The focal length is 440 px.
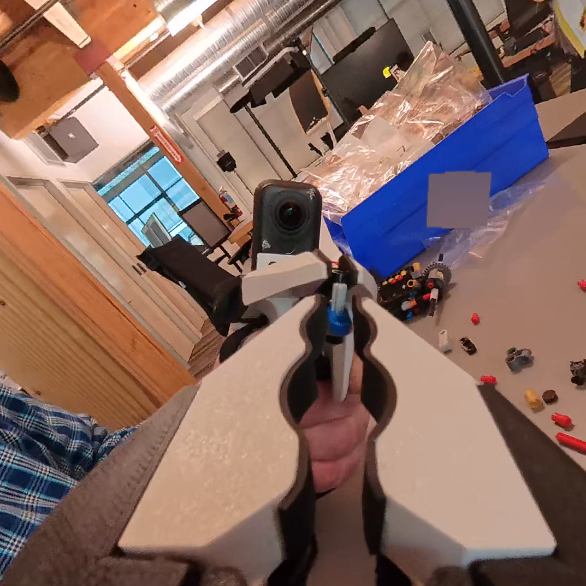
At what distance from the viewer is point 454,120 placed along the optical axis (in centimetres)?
56.5

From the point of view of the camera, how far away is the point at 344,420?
0.23m

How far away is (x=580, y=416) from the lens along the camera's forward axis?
21.0 centimetres

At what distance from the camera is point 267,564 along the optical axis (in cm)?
6.8

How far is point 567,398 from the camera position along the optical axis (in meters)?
0.23

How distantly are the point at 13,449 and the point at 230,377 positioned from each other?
0.871ft

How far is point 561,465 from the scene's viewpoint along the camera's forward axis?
69mm

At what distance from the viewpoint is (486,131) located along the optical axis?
1.760ft

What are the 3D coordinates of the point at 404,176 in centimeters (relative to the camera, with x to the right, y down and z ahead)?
(14.0, -13.7, 54.1)

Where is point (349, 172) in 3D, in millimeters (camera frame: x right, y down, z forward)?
(88, -168, 653)

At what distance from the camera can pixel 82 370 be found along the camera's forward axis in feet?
2.67

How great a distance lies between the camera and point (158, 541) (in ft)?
0.21

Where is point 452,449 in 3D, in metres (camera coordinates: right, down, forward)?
(0.029, 0.028, 0.074)
